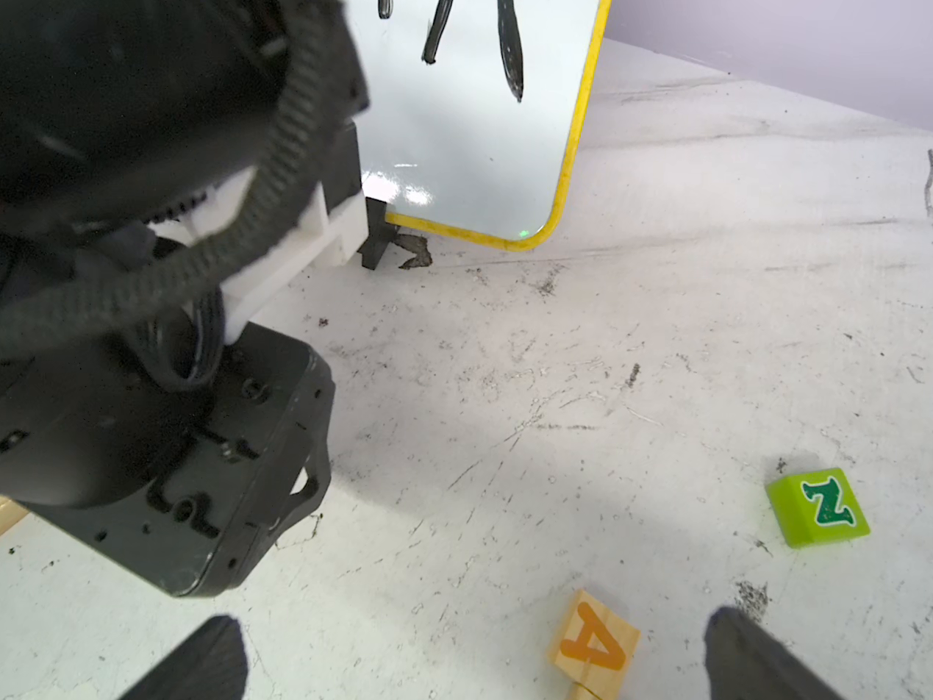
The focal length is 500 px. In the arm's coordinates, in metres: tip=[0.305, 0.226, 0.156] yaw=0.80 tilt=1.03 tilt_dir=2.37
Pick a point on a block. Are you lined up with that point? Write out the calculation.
Block: pixel (592, 643)
Where the gripper would land, going straight down: (468, 670)
Gap right in the picture: about 0.051 m
Gap up in the picture: about 0.009 m
Picture right, in the arm's axes = (cos(yaw), sin(yaw)) = (cos(0.80), sin(0.80)) = (0.697, 0.717)
Picture up, in the arm's axes = (-sin(yaw), cos(yaw)) = (-0.717, 0.697)
Move = gap right * picture right + gap up * picture up = 0.051 * (0.697, 0.717) + 0.009 * (-0.717, 0.697) = (0.029, 0.043) m
Target = tip + move = (0.305, 0.226) + (0.029, 0.043) = (0.334, 0.269) m
Length of the move = sqrt(0.029^2 + 0.043^2) = 0.052 m
Lined up (within 0.02 m)? 0.052 >= 0.02, so no
